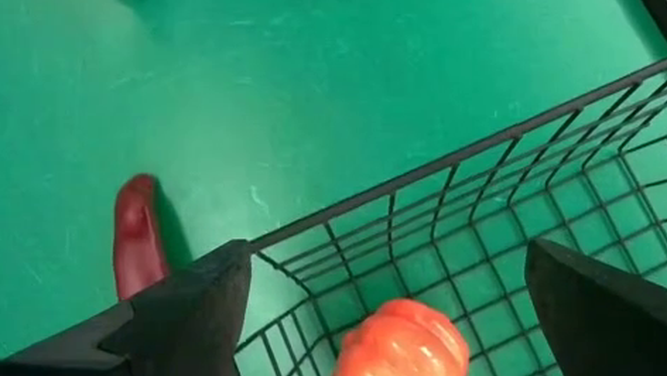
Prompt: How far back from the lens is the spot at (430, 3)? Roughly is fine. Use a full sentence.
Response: The range from the camera to the spot at (430, 3) is 33 cm.

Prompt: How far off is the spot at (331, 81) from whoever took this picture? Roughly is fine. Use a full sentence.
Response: Measured from the camera, the spot at (331, 81) is 32 cm away.

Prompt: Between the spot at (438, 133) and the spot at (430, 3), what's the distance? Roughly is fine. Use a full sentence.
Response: Measured point to point, the spot at (438, 133) and the spot at (430, 3) are 10 cm apart.

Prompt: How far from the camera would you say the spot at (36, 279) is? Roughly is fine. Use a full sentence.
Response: The camera depth at the spot at (36, 279) is 30 cm.

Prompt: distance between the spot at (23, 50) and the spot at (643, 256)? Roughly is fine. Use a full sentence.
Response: The spot at (643, 256) lies at a distance from the spot at (23, 50) of about 45 cm.

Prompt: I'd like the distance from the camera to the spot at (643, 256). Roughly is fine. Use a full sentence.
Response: The image puts the spot at (643, 256) at a depth of 29 cm.

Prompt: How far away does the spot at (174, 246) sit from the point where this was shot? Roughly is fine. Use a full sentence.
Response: From the lens, the spot at (174, 246) is about 31 cm away.

